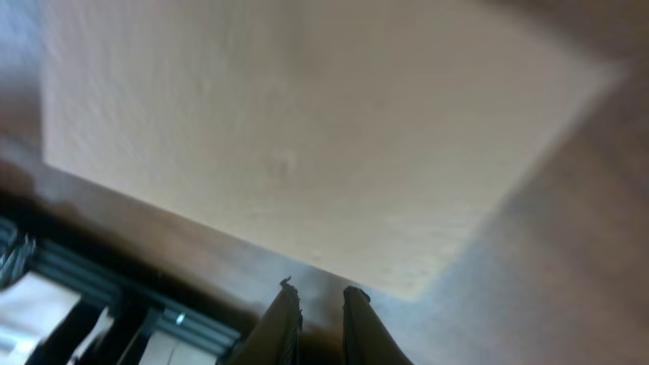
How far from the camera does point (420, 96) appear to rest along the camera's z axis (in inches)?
4.72

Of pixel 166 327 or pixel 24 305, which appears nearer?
pixel 166 327

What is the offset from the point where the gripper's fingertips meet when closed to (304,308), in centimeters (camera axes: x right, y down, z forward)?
(-1.7, 9.7, 24.6)

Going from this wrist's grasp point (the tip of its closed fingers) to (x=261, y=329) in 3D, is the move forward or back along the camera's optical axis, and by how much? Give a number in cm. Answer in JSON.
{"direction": "back", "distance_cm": 2.7}

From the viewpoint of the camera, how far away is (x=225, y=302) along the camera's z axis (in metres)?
0.34

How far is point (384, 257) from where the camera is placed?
0.15 m

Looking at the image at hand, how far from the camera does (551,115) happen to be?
0.12 metres

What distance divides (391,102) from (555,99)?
0.06 m

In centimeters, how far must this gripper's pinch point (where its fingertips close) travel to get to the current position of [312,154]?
5.7

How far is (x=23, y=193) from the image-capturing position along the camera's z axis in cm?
29.1

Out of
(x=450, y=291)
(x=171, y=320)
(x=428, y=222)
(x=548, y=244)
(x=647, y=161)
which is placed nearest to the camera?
(x=428, y=222)

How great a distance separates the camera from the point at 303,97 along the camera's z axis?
12.0cm

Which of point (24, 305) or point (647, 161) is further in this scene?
point (24, 305)

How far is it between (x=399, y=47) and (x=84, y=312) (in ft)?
1.22

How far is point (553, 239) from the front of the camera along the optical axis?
0.910 feet

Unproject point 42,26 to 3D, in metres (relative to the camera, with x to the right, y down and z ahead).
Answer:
(-0.188, -0.104, 0.220)

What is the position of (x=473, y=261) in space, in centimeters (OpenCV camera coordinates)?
(13.6, 7.1, 29.4)

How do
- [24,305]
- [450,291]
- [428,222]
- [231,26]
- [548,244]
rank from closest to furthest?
[231,26] → [428,222] → [548,244] → [450,291] → [24,305]

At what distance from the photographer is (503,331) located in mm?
338

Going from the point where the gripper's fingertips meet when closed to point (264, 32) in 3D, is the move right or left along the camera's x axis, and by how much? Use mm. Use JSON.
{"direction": "left", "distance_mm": 19}

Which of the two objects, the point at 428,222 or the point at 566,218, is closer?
the point at 428,222

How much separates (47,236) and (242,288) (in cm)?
18.2

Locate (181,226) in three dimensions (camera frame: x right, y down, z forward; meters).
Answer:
(-0.127, 0.041, 0.298)

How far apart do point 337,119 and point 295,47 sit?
0.03 m

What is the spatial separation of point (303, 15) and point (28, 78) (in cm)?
24.5

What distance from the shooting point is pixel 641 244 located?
27.4cm

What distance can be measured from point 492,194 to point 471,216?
0.01 metres
